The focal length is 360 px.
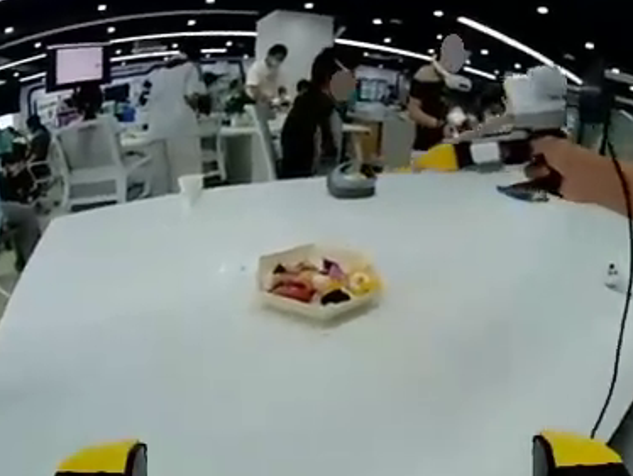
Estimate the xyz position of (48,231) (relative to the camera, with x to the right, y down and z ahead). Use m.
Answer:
(-0.786, -0.043, 0.837)

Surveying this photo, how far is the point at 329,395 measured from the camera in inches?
16.17

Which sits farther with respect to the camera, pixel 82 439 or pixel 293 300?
pixel 293 300

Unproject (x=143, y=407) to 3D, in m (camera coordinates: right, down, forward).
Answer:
(-0.203, 0.188, 0.344)

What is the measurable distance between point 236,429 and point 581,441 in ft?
1.128

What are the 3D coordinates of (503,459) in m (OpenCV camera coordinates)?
(0.214, 0.249, 0.311)

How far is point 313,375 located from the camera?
0.445m

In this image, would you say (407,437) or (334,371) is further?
(334,371)

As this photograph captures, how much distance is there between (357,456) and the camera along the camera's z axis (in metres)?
0.320

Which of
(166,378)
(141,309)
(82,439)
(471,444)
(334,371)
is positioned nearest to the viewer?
(82,439)

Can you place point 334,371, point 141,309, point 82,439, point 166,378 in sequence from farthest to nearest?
point 141,309 > point 334,371 > point 166,378 > point 82,439

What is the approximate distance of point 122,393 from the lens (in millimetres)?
355

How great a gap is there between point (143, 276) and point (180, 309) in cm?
15.6

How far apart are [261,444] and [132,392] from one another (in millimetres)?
173

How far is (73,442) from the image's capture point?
0.877 feet

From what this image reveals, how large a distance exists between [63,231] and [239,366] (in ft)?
2.536

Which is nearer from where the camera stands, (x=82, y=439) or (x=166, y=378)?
(x=82, y=439)

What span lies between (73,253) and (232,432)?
2.121ft

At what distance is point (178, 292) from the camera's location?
0.610 metres

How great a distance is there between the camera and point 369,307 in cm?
63.8

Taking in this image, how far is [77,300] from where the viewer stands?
0.531 meters

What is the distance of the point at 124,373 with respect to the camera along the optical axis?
1.281 ft

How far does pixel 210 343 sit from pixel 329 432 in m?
0.221
